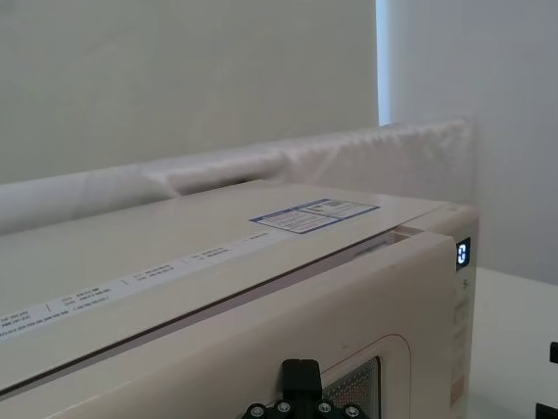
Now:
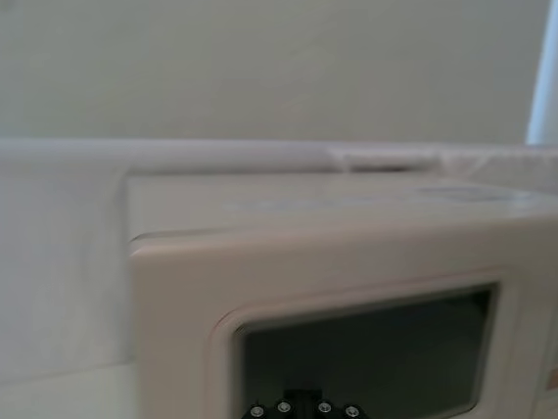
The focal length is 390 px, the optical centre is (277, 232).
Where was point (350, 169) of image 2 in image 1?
[179, 192]
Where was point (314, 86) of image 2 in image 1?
[125, 91]
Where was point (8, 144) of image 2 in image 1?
out of view
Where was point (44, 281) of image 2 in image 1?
out of view
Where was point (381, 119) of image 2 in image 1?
[219, 120]
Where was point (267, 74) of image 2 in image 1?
[53, 84]
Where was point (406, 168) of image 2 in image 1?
[250, 177]
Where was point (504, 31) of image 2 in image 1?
[335, 9]
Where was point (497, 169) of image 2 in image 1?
[351, 158]
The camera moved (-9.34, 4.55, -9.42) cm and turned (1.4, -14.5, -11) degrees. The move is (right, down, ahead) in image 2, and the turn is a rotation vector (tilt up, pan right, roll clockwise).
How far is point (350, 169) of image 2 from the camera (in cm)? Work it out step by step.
Same point in image 1: (179, 192)
Lens distortion: small
With the camera's turn undone = (179, 192) rotated by (-1.4, 14.5, 11) degrees = (287, 194)
Shift in x = 287 - 350 = -63 px
Pixels from centre = 287 - 277 = 10 px
Depth = (focal length * move right - pixels from centre * move ahead) / shift = (390 * (-9.34) - 10 * (-9.42)) / (-63) = (-3642.6 - (-94.2)) / (-63) = -3548.4 / (-63) = 56.3 cm
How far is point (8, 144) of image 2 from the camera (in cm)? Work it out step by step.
Same point in image 1: out of view, so can't triangulate
Depth by eye: about 41.2 cm
